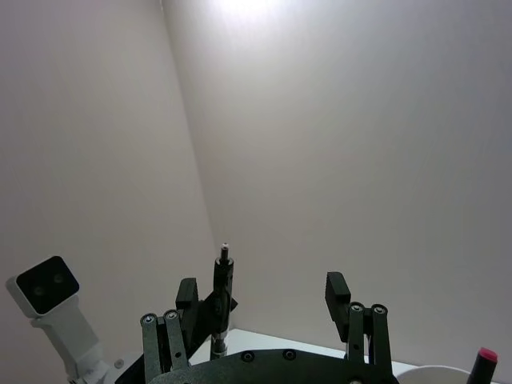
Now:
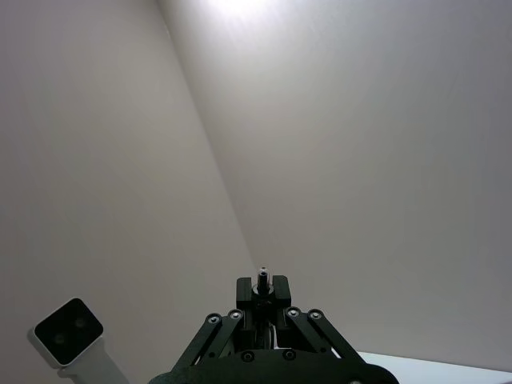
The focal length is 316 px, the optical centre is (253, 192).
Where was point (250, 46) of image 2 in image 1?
[244, 40]
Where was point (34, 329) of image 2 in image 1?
[16, 278]
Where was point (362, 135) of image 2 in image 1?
[336, 144]
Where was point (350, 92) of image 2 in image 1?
[331, 102]
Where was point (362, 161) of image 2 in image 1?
[332, 167]
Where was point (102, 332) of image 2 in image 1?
[77, 290]
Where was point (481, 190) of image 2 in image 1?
[428, 209]
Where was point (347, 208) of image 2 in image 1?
[312, 208]
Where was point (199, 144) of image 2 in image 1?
[179, 126]
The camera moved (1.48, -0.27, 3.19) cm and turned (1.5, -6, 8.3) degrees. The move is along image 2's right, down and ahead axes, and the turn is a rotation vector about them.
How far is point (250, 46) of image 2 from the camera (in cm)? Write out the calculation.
Same point in image 1: (244, 40)
Lens distortion: small
Corrected for the turn = (244, 40) rotated by (-1.5, 6, -8.3) degrees = (256, 51)
Disparity in x = 256 - 250 = 6 px, too small to triangulate
Depth ≈ 72.2 cm
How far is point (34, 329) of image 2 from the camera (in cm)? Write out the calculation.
Same point in image 1: (16, 278)
Lens distortion: small
Corrected for the turn = (16, 278) rotated by (-1.5, 6, -8.3) degrees = (76, 310)
Disparity in x = 76 - 34 = 42 px
Pixels from centre = 76 - 253 = -177 px
Depth = (focal length * move right - pixels from centre * move ahead) / disparity = (316 * 1.48 - (-177) * 3.19) / 42 = (467.68 - (-564.63)) / 42 = 1032.31 / 42 = 24.6 cm
